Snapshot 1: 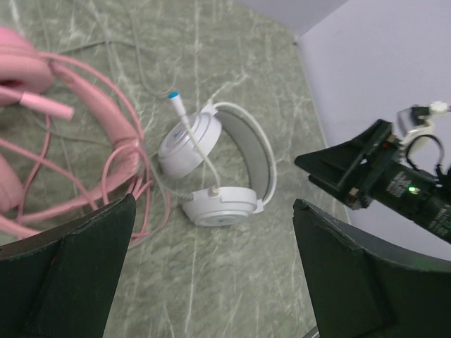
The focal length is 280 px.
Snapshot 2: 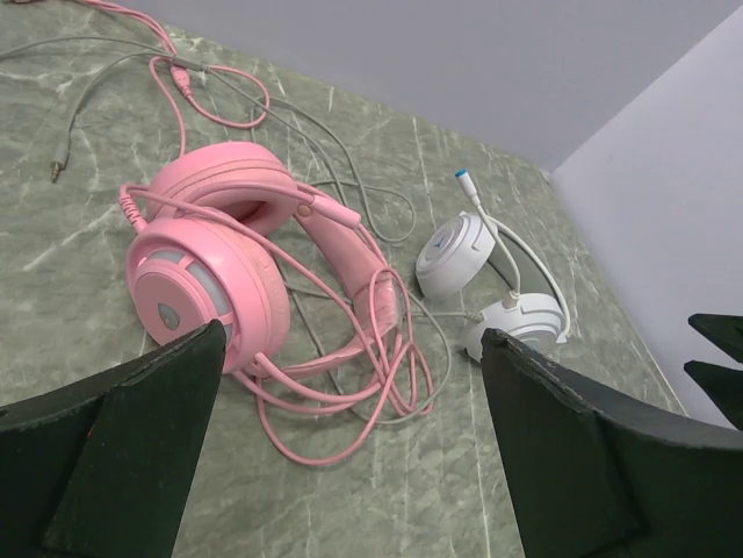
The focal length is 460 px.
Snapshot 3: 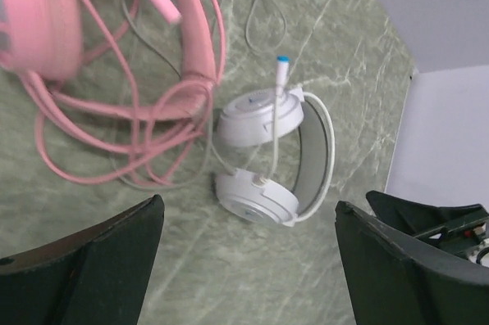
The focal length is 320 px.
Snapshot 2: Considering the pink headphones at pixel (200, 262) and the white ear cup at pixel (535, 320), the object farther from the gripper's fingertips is the white ear cup.
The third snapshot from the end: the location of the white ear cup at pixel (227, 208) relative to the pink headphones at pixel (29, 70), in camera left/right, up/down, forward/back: 168 mm right, 129 mm down and 100 mm forward
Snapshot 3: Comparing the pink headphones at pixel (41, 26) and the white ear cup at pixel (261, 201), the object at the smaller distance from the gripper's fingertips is the pink headphones.
